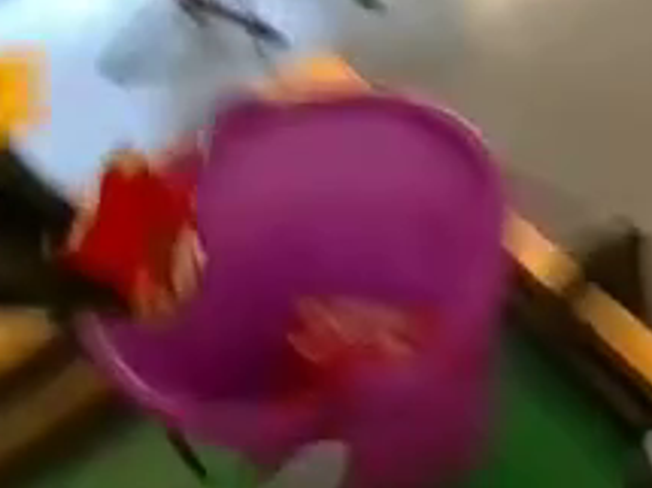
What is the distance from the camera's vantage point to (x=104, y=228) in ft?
0.941

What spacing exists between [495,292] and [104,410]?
0.849 ft

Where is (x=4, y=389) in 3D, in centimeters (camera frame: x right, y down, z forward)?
(-17.0, 7.9, 53.7)

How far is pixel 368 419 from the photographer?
0.331 meters

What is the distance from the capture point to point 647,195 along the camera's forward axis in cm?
163.5

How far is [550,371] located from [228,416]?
18.9 cm

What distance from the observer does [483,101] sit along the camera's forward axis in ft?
6.274

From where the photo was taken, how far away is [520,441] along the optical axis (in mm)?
438

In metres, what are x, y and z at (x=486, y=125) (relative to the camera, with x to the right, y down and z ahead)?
(0.308, -0.222, 1.867)

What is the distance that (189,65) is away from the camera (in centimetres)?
215.9

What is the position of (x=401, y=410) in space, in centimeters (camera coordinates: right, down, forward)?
(2.7, 5.8, 33.7)

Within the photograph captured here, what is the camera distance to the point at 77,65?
228.4 centimetres

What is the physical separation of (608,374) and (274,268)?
161 mm

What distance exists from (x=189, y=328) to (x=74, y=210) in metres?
0.137

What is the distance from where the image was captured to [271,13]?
229.2 centimetres

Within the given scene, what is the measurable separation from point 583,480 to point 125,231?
0.237m

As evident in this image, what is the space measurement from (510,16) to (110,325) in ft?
6.011

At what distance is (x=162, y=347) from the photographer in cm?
39.2
